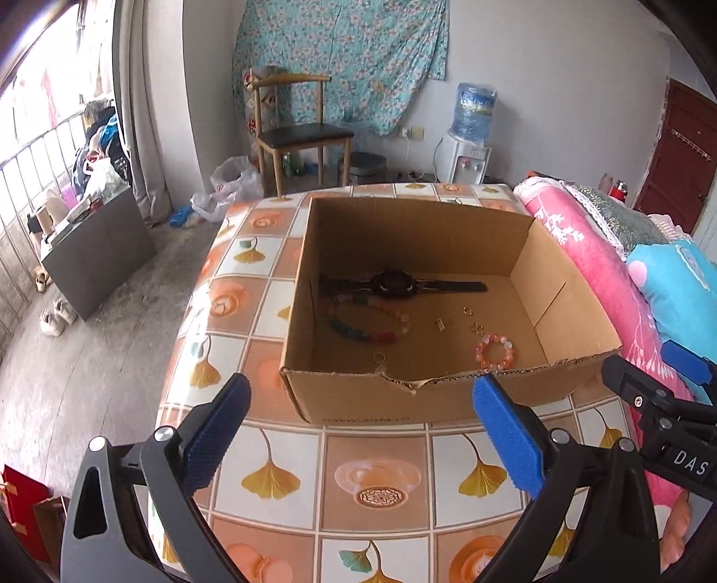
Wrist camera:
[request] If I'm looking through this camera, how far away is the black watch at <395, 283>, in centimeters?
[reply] 34.2
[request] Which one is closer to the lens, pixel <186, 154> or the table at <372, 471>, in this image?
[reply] table at <372, 471>
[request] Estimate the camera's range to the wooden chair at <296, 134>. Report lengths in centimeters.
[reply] 109.0
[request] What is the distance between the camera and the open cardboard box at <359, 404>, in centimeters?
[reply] 18.8
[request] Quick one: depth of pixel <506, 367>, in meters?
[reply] 0.273
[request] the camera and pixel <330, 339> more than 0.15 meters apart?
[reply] Yes
